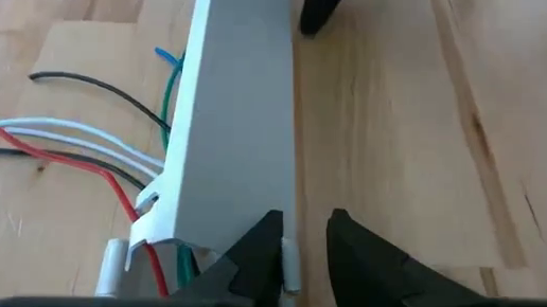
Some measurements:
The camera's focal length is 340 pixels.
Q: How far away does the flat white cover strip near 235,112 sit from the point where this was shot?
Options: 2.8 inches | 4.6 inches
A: 4.6 inches
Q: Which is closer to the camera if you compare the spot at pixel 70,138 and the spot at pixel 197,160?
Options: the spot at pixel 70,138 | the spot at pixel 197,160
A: the spot at pixel 197,160
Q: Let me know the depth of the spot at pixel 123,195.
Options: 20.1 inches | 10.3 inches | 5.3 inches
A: 5.3 inches
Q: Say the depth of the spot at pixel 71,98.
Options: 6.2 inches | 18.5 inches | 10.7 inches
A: 6.2 inches
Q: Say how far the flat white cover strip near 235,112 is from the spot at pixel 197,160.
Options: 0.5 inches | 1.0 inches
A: 1.0 inches
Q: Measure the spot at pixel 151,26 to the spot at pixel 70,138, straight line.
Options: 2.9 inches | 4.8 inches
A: 2.9 inches
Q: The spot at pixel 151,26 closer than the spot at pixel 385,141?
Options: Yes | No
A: No
